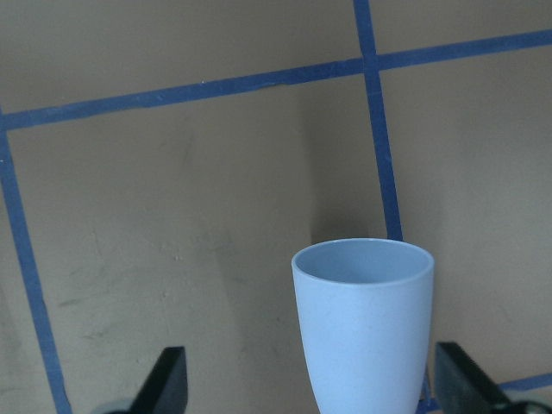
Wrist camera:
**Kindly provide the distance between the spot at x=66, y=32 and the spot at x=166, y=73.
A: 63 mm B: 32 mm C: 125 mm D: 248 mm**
A

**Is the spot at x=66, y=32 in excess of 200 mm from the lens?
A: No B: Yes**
B

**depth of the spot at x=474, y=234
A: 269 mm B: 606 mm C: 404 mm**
A

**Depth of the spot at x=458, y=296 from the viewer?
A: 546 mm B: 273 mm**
B

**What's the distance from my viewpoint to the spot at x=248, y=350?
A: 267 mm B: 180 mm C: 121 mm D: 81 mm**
A

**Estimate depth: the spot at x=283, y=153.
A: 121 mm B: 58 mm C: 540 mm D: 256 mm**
D

